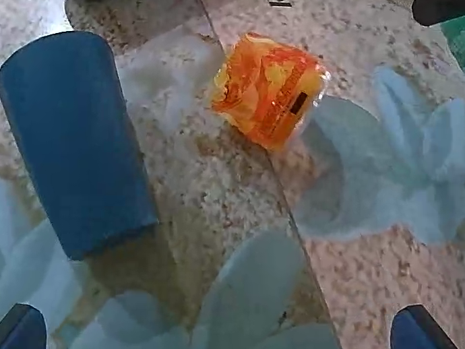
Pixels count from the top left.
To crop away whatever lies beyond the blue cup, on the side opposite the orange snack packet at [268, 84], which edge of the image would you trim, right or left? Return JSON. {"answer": "left"}
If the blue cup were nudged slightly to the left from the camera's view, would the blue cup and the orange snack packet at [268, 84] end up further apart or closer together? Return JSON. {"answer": "further apart"}
